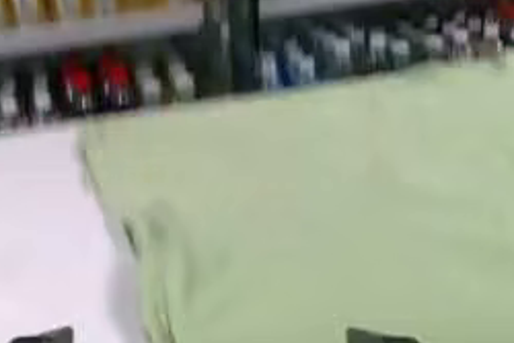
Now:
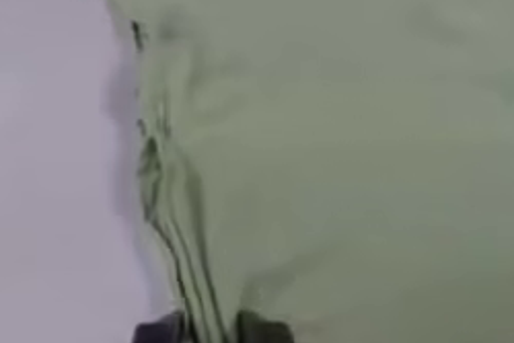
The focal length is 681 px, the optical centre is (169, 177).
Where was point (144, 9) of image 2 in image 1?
[134, 206]
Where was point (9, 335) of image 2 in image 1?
out of view
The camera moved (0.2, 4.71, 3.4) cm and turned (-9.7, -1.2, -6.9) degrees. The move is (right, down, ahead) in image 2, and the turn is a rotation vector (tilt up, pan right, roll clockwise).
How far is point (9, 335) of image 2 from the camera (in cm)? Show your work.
Match in image 1: out of view, so can't triangulate
Depth by eye ~ 25.3 cm
